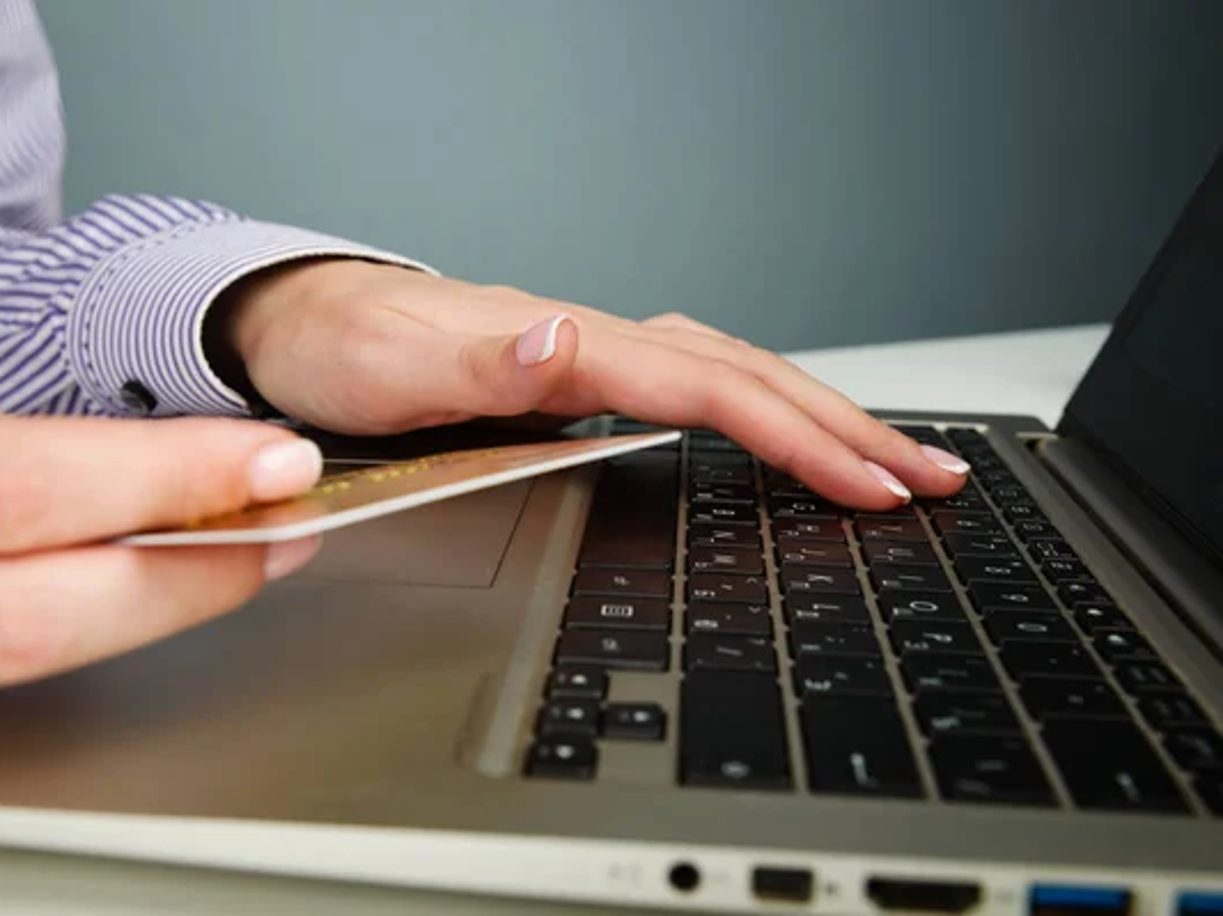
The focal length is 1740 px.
Depth estimate for pixel x=76, y=538, please. Use centimeters. 23.8 cm from the camera.
How far are the keyboard key at x=1109, y=765 and pixel x=1065, y=751 from each other, in centimeters? Around 0.6 cm, point to point.
How far does the camera sit from pixel x=1198, y=770, in centimeters? 23.8 cm, roughly.
depth check: the shirt cuff beyond the credit card? Return a boolean. true
Please compare pixel x=159, y=272 and the keyboard key at x=1109, y=765 and say which is nearer to the camera. The keyboard key at x=1109, y=765 is closer.
How far do you reckon the credit card at x=393, y=492 is from the shirt cuff at x=173, y=308, in centimeters? Estimated: 15.4 cm.
Estimate depth: pixel x=1065, y=751. Use centimeters. Maybe 24.1 cm.
How much is the distance from pixel x=76, y=538 to pixel x=159, y=272, in centimeters? I'd say 16.6 cm.
